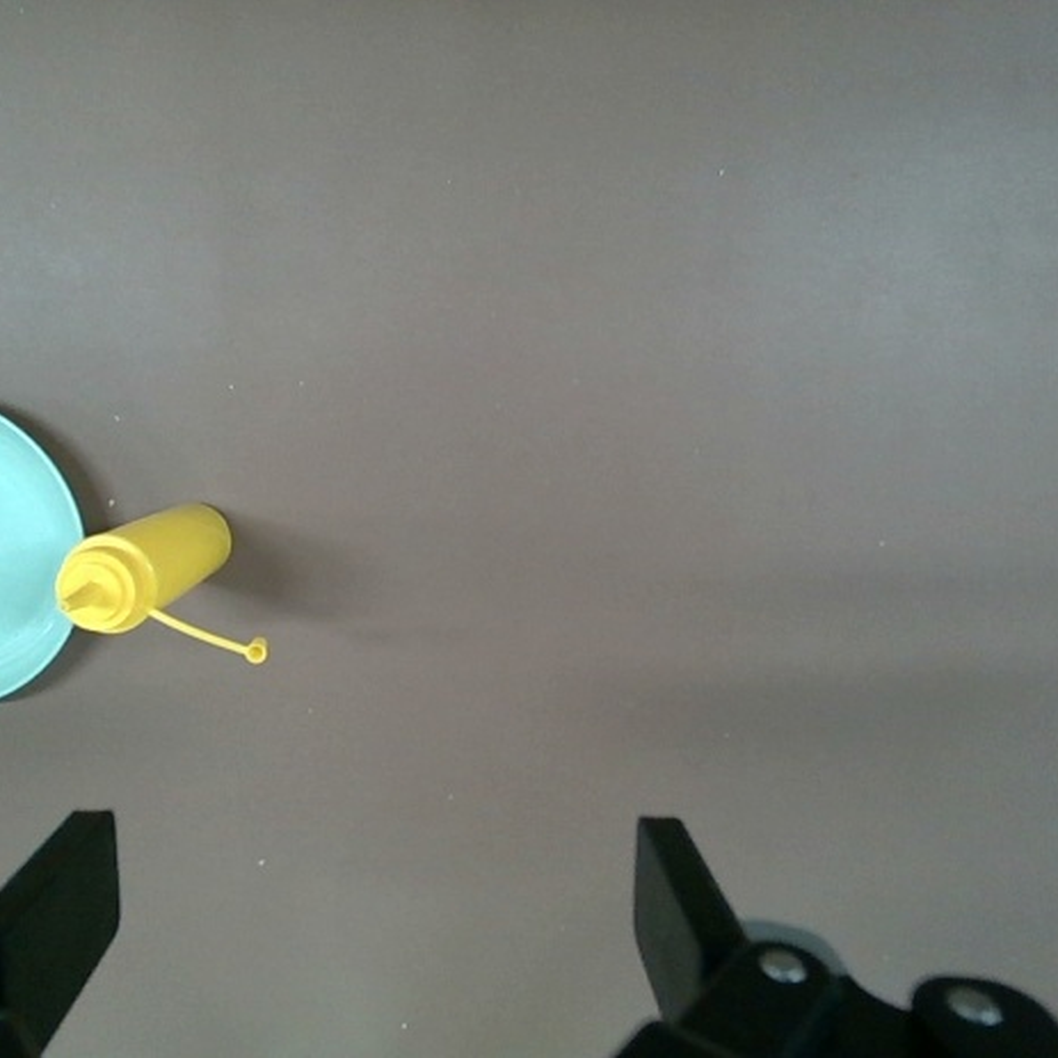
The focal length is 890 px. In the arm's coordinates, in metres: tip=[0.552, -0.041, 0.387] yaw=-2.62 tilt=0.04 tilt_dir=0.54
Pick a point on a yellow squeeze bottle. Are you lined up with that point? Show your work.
Yellow squeeze bottle: at (129, 572)
Spot straight below the gripper: (440, 538)
Error right in the picture ≈ -0.135 m
Error up in the picture ≈ 0.007 m (measured parallel to the ground, though from here the point appears below the landing spot)
Picture right, in the arm's axes = (cos(yaw), sin(yaw)) = (cos(-2.62), sin(-2.62)) = (-0.867, -0.498)
Picture up, in the arm's axes = (-sin(yaw), cos(yaw)) = (0.498, -0.867)
Move = error right × picture right + error up × picture up = -0.135 × (-0.867, -0.498) + 0.007 × (0.498, -0.867) = (0.121, 0.061) m
Target = tip + move = (0.552, -0.041) + (0.121, 0.061) = (0.673, 0.020) m
Distance to move = √(0.121² + 0.061²) = 0.136 m
Lined up (within 0.02 m)? 0.136 ≥ 0.02, so no
